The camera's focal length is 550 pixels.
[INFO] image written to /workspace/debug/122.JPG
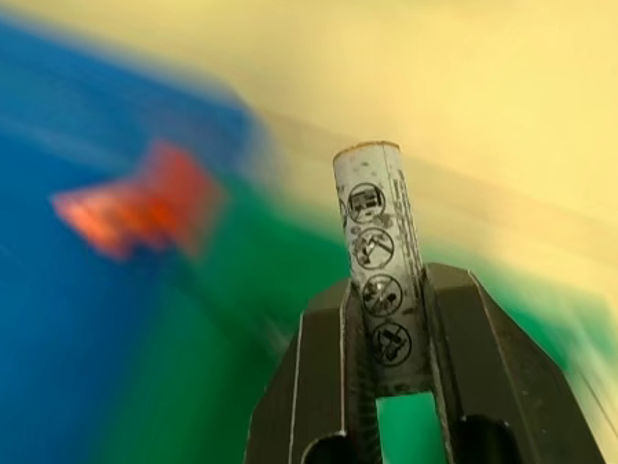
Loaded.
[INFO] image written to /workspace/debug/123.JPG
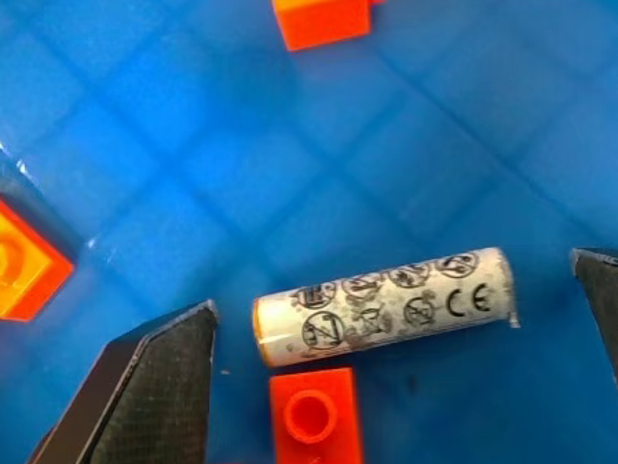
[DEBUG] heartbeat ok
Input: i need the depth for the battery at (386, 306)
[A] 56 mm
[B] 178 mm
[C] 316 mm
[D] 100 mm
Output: [D]
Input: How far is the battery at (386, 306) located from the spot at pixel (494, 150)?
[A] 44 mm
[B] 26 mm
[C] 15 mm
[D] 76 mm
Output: [A]
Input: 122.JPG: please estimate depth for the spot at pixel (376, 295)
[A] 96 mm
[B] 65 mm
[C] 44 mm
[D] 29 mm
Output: [A]
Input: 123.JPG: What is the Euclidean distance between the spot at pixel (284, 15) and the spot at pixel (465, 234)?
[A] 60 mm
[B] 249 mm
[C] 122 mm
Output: [A]
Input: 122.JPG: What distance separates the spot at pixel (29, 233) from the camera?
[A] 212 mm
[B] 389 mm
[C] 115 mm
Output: [A]
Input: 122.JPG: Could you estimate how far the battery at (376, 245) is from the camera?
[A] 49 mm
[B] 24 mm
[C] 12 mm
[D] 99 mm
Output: [D]
